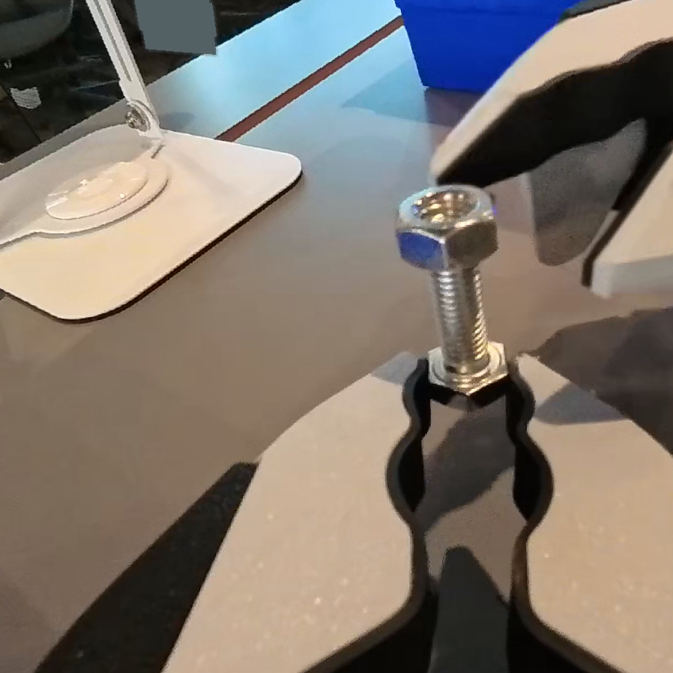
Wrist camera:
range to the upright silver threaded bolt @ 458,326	11.1 centimeters
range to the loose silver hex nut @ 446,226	9.8 centimeters
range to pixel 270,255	33.6 centimeters
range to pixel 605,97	12.1 centimeters
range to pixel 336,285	30.0 centimeters
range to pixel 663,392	19.3 centimeters
